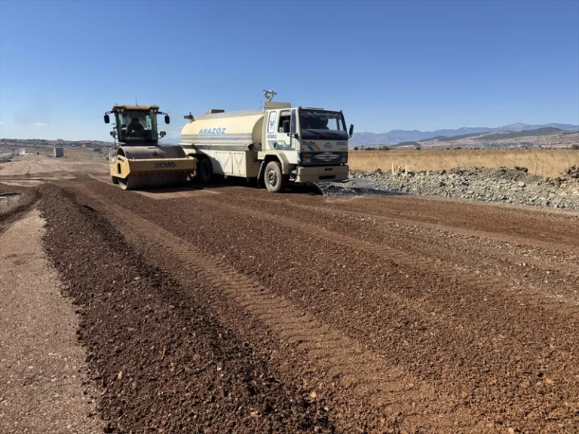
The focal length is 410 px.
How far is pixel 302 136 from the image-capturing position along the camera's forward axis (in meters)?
13.2

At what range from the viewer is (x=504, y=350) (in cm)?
358

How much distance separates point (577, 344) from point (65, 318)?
17.3ft

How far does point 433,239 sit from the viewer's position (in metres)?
7.39

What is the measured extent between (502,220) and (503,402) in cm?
726

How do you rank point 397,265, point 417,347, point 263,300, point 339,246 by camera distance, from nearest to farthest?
point 417,347 → point 263,300 → point 397,265 → point 339,246

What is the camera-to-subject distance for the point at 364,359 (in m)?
3.54

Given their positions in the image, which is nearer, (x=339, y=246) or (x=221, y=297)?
(x=221, y=297)

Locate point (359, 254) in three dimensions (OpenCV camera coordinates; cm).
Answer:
(111, 59, 646)

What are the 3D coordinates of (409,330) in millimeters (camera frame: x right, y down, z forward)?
(1178, 1111, 3980)

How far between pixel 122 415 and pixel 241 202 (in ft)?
31.3

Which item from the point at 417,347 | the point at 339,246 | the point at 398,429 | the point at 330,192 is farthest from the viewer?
the point at 330,192

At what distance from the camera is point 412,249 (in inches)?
263

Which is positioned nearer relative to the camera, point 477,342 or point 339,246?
point 477,342

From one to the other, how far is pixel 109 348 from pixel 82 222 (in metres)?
6.20

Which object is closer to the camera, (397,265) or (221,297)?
(221,297)

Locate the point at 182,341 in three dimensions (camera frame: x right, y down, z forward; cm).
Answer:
(-101, 117, 381)

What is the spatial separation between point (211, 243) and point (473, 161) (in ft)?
91.6

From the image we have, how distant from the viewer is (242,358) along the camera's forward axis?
11.7 ft

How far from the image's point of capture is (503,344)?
3678 millimetres

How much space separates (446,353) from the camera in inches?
140

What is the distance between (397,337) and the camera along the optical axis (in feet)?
12.7

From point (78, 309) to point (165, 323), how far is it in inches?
55.6
